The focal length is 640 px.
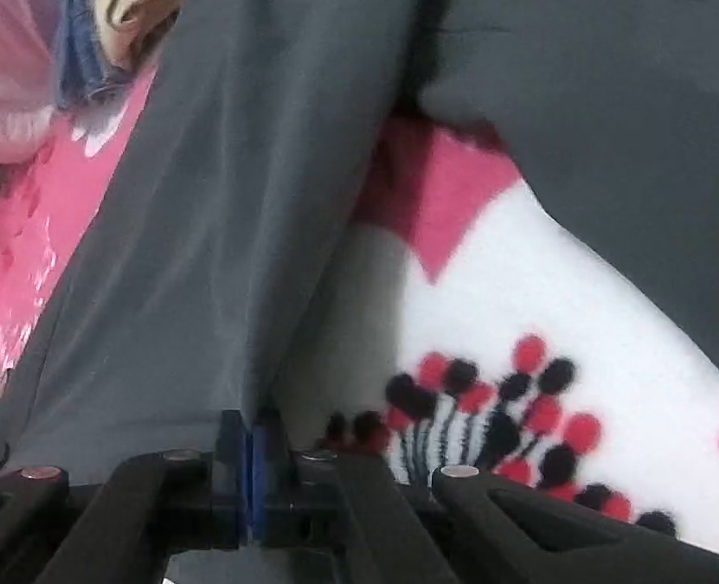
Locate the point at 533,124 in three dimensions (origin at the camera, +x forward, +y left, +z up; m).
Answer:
(0.169, -0.049, 0.045)

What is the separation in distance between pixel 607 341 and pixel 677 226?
31mm

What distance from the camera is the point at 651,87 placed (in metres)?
0.145

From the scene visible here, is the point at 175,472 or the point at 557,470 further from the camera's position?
the point at 557,470

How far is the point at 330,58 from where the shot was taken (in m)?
0.201

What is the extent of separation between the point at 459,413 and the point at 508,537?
3.71 inches

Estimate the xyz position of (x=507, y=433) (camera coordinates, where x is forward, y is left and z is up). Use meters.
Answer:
(0.155, -0.037, -0.035)

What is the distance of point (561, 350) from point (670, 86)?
0.230 feet

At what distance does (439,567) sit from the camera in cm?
6.8

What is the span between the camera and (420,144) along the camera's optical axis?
0.209 m

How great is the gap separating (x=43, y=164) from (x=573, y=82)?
748 mm

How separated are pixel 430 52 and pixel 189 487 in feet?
0.540

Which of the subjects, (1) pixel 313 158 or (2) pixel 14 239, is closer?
(1) pixel 313 158

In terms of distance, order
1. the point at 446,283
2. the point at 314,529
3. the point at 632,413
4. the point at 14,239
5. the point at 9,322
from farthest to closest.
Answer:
the point at 14,239
the point at 9,322
the point at 446,283
the point at 632,413
the point at 314,529

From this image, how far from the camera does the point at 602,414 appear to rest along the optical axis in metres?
0.138

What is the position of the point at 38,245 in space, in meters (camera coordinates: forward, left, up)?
(0.618, 0.336, 0.048)

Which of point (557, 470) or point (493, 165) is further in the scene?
point (493, 165)

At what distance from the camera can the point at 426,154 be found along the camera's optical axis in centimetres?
20.6

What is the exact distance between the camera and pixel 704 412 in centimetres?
12.0

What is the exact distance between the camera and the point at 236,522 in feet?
0.302

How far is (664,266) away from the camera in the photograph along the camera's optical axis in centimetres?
13.4

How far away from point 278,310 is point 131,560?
0.113 metres

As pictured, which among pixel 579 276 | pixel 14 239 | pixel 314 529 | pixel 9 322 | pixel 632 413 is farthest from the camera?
pixel 14 239
